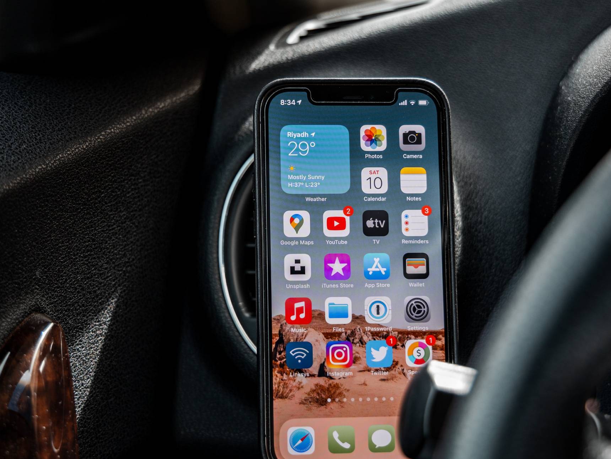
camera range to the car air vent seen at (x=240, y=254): 38.0 cm
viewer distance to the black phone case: 34.9 cm
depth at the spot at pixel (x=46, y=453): 31.7 cm
